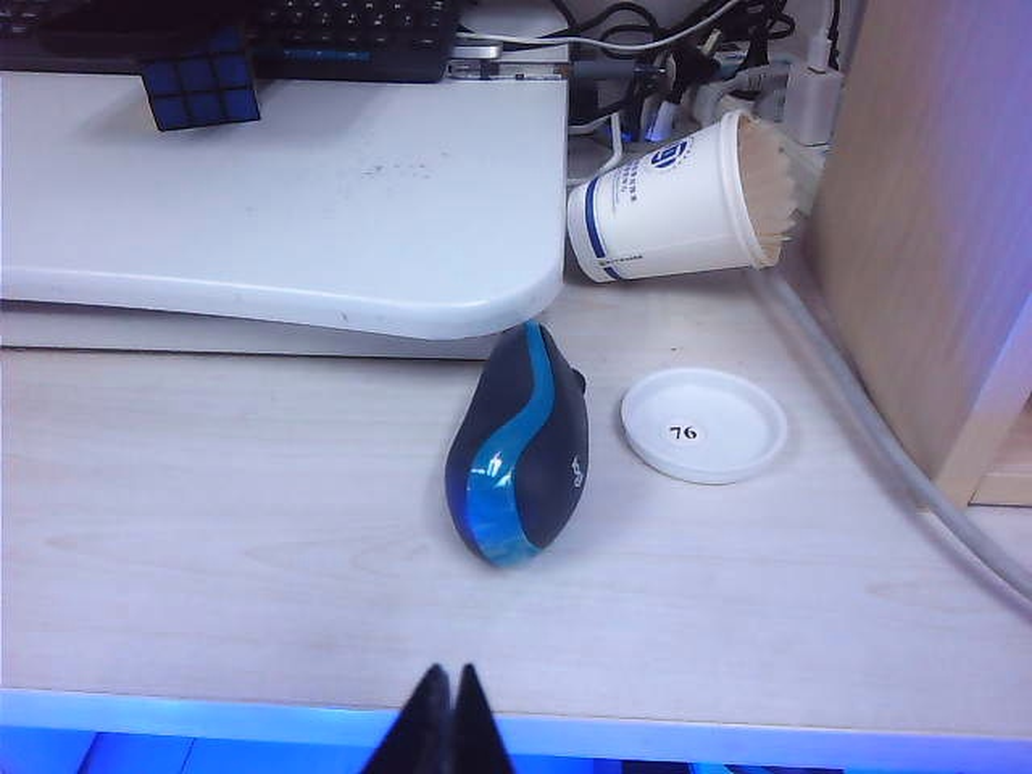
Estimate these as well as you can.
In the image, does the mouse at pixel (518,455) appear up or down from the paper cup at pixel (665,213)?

down

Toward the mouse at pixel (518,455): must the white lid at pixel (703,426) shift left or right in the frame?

left

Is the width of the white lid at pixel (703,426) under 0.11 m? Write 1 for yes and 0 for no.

1

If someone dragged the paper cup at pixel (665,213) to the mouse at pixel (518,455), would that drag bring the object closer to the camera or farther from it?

closer

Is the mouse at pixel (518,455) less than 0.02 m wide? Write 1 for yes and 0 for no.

0

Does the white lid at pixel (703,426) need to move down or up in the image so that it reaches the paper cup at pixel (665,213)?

up

